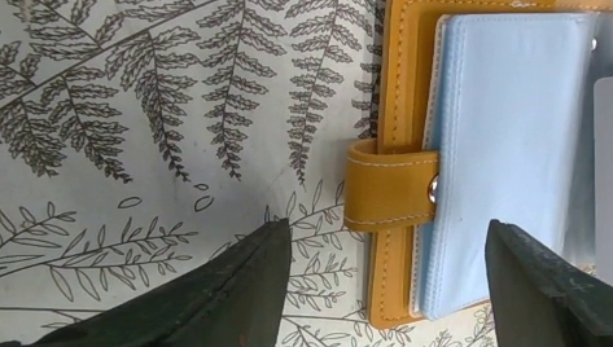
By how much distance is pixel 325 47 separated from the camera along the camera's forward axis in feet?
0.470

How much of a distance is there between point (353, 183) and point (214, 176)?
0.115ft

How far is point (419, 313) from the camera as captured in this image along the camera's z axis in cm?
17.5

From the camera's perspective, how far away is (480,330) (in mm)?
201

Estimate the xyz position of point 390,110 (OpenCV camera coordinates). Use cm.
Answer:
(2.3, -1.7, 14.9)

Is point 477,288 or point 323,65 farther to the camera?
point 477,288

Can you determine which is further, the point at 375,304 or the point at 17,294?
the point at 375,304

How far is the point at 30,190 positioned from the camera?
129mm

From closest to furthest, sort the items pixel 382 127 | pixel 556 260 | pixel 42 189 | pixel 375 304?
pixel 556 260
pixel 42 189
pixel 382 127
pixel 375 304

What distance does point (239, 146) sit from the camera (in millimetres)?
143

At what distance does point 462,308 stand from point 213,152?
96 mm

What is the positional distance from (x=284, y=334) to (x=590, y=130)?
0.396 ft

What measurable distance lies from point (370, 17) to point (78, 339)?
10.3cm

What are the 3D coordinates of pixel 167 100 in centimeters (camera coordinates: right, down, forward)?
(-3.1, -1.7, 13.3)

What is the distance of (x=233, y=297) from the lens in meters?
0.099

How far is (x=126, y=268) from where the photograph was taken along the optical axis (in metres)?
0.143

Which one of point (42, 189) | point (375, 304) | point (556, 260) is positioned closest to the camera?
point (556, 260)

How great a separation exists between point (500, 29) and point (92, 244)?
117mm

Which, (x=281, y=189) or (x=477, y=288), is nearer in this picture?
(x=281, y=189)

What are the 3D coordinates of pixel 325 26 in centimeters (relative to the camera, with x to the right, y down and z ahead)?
(0.5, -3.7, 14.1)

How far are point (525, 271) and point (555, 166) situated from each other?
86 millimetres

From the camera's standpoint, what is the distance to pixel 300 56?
0.142 metres

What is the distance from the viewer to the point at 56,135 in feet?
0.418
